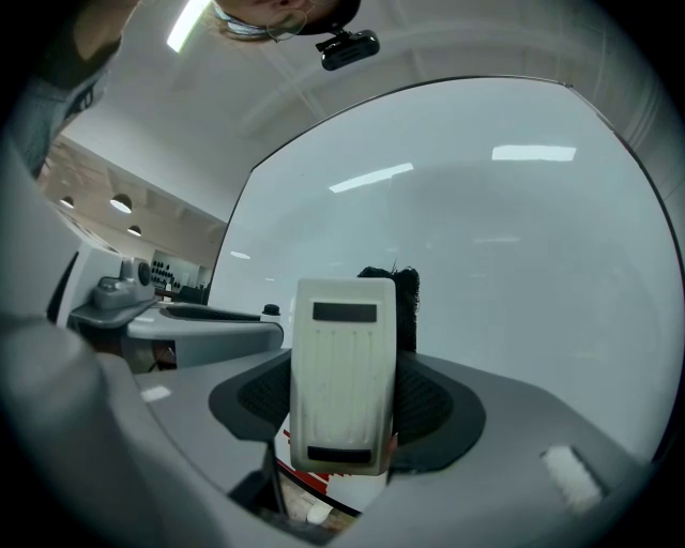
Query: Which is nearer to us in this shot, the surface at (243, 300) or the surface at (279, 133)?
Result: the surface at (243, 300)
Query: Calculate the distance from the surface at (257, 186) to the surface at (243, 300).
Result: 15.6 inches
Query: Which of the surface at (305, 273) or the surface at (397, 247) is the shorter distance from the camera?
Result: the surface at (397, 247)
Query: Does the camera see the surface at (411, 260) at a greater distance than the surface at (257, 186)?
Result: no
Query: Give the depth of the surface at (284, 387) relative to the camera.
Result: 2.9 inches
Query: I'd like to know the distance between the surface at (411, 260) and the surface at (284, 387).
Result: 6.6 inches
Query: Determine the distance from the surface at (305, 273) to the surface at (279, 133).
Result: 94.3 inches
